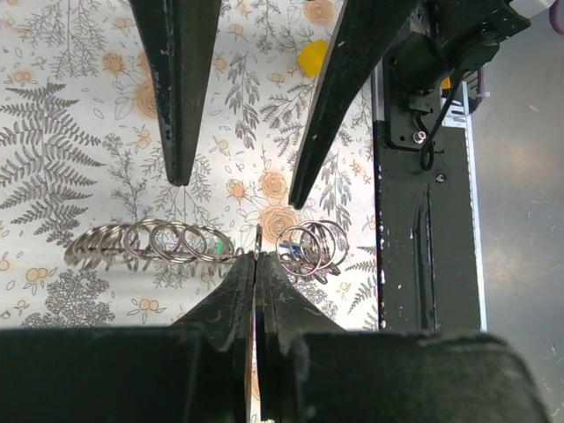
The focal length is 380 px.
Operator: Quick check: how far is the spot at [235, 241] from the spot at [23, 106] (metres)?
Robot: 0.230m.
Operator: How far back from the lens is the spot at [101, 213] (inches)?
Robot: 13.2in.
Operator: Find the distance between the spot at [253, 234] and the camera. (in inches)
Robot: 14.8in.
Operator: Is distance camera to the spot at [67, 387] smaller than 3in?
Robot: Yes.
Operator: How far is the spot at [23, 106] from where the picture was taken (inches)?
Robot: 13.1in.
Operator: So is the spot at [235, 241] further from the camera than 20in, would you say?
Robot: No.
